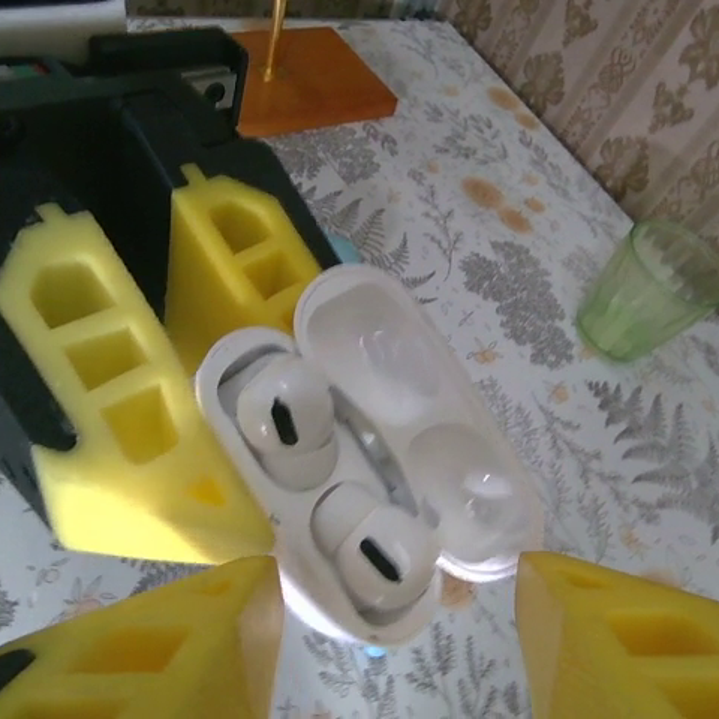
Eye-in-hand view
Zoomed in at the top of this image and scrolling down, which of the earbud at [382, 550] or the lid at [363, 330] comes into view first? The lid
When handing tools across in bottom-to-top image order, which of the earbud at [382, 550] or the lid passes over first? The earbud
